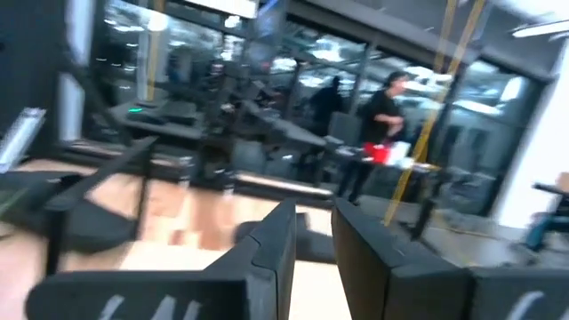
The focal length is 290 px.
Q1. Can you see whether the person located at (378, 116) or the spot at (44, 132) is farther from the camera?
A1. the person located at (378, 116)

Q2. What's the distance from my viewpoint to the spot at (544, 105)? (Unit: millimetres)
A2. 3670 mm

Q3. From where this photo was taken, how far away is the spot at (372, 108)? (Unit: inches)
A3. 114.9 in

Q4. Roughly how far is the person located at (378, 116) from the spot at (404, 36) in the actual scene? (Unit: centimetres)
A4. 124.5 cm

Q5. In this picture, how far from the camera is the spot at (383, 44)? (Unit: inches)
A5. 132.5 in

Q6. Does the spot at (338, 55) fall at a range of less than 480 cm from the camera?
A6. yes

